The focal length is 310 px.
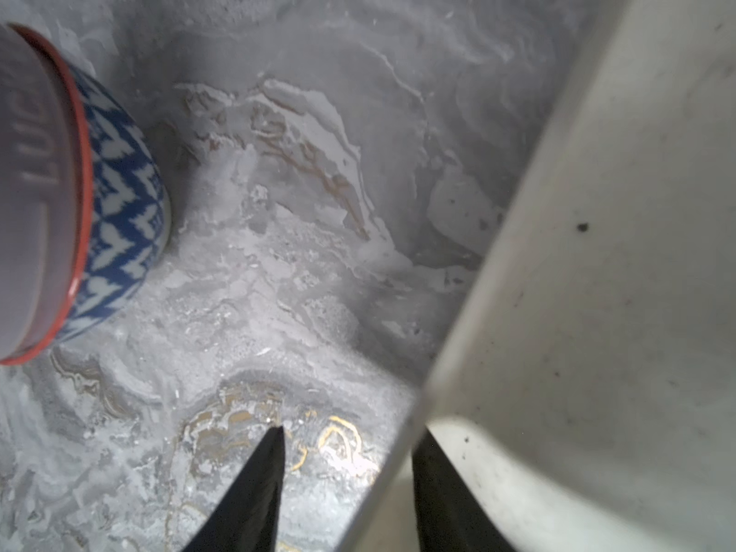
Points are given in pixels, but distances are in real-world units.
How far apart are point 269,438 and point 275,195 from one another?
9.2 cm

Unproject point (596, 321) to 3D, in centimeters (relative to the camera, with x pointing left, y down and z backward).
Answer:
(-7.0, 1.3, -10.1)

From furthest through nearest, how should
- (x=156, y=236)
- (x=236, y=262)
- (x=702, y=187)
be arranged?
1. (x=236, y=262)
2. (x=156, y=236)
3. (x=702, y=187)

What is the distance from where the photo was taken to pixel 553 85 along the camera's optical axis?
103 mm

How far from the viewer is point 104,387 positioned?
0.578ft

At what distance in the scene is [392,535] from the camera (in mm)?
125

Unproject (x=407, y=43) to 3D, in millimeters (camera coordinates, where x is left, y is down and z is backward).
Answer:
(-15, -82, -116)

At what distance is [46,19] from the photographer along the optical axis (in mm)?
180

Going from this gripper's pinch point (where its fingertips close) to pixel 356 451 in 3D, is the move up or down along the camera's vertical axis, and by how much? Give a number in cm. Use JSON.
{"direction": "down", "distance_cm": 1.9}

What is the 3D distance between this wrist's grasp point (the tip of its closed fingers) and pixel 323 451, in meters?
0.046

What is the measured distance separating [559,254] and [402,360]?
63 millimetres

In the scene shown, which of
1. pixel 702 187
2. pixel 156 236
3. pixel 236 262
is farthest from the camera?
pixel 236 262

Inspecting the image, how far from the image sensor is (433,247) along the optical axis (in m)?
0.116

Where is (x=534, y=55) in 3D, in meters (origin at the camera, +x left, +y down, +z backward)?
(-0.054, -0.068, -0.104)

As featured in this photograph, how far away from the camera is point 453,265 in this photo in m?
0.114

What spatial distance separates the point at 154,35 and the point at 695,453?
27.0cm

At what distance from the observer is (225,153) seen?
5.63 inches

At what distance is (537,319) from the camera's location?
4.18 inches

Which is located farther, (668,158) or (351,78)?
(351,78)

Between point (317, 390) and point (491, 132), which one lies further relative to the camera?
point (317, 390)

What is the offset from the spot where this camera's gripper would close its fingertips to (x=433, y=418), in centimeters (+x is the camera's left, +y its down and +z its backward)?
(-3.1, 0.1, -2.3)

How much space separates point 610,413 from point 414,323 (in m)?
0.064

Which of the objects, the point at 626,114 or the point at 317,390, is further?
the point at 317,390

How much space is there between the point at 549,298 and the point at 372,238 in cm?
6.3

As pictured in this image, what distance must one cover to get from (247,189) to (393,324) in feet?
0.289

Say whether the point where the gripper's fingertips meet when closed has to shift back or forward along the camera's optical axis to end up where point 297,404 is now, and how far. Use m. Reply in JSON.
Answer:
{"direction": "forward", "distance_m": 0.041}

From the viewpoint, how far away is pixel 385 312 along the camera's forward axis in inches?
4.83
